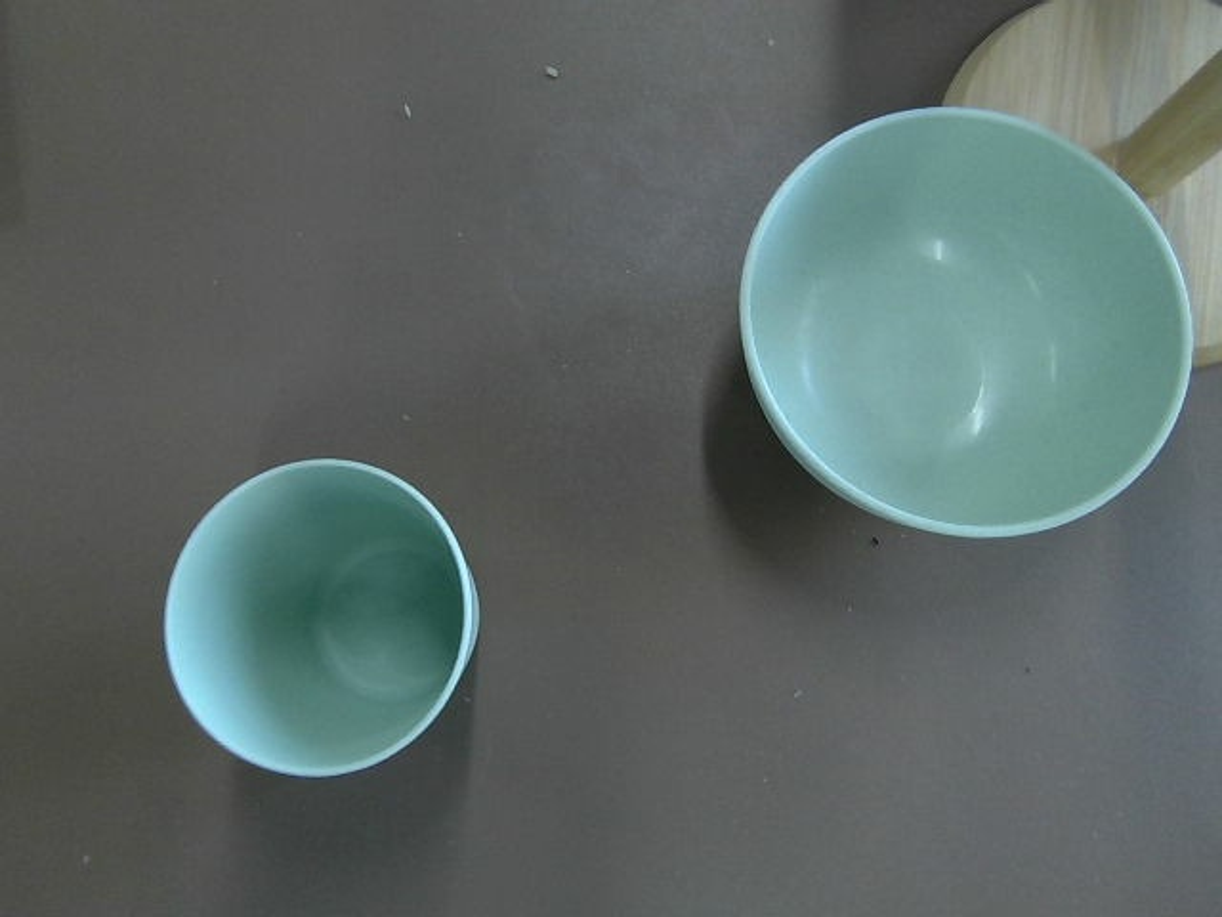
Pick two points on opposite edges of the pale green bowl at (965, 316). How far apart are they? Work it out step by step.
Physical size ~ 13.4 cm
Edges: (966, 109), (966, 535)
Size in the image = 535 - 109 = 426 px
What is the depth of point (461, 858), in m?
0.287
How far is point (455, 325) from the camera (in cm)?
32.1
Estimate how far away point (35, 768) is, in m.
0.291
